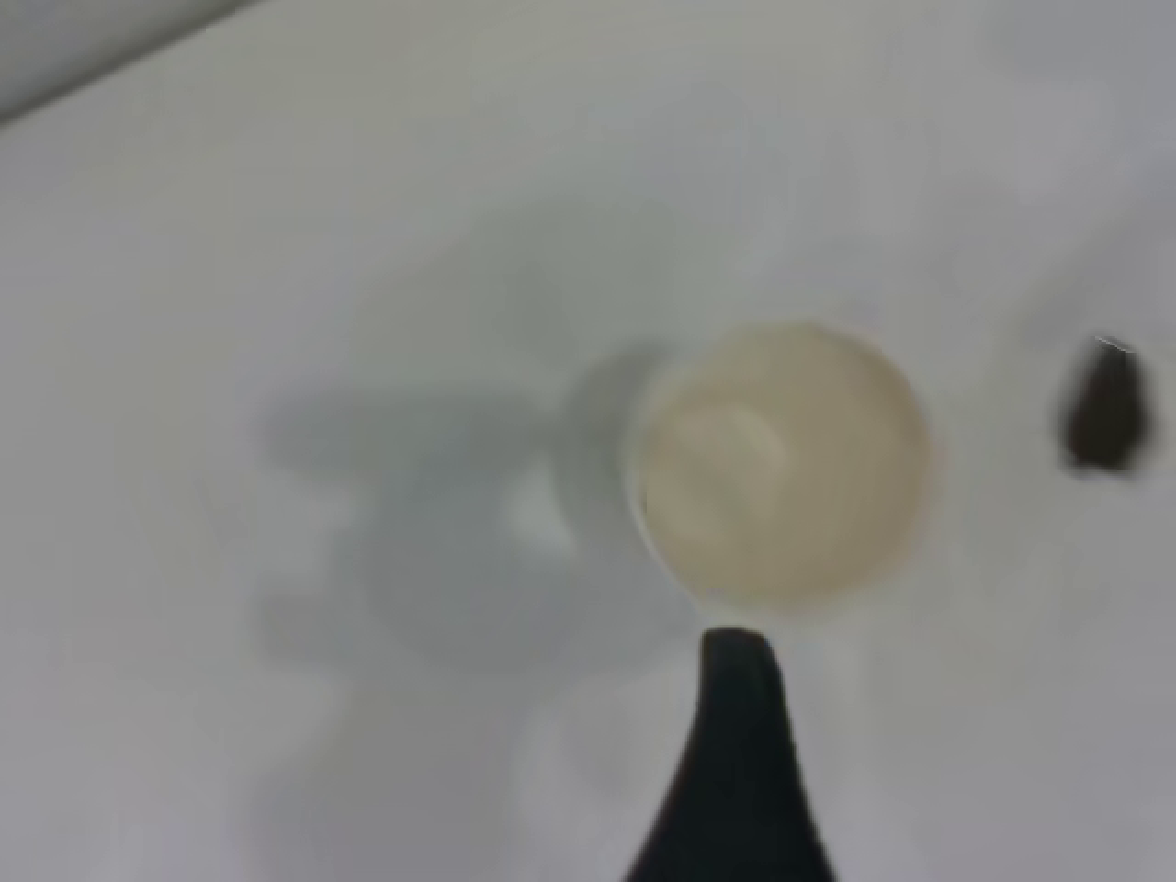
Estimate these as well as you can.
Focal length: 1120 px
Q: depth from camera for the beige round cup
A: 448 mm.
